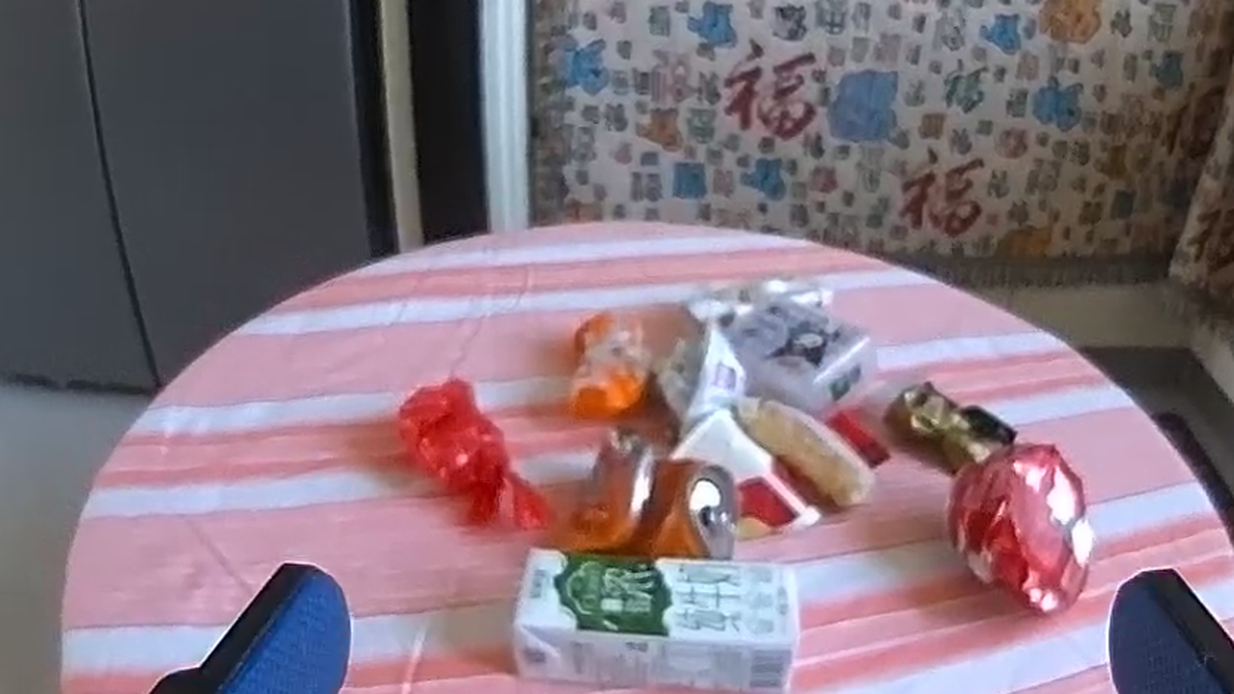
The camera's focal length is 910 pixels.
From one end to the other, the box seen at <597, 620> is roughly 5 inches.
